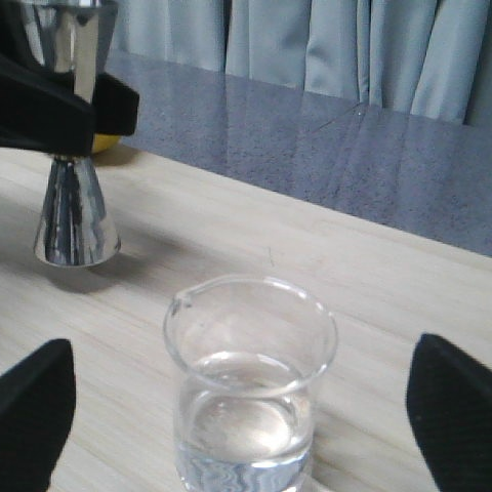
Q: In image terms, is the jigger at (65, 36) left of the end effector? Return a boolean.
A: True
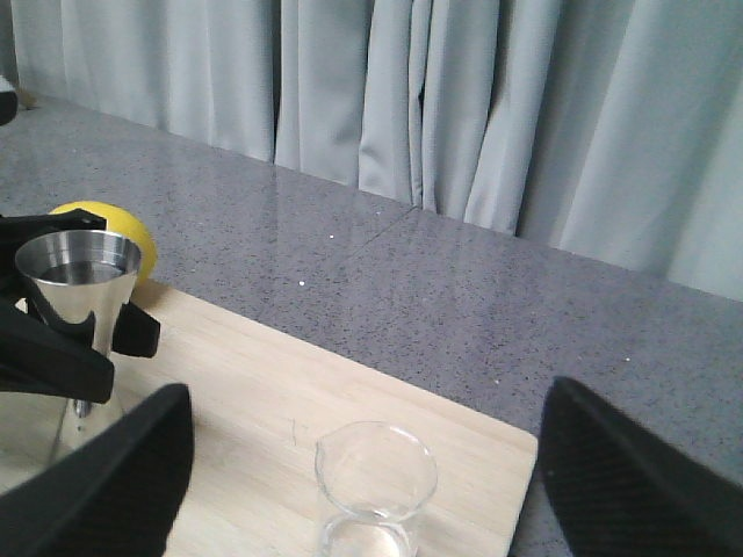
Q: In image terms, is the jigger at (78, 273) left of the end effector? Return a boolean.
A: True
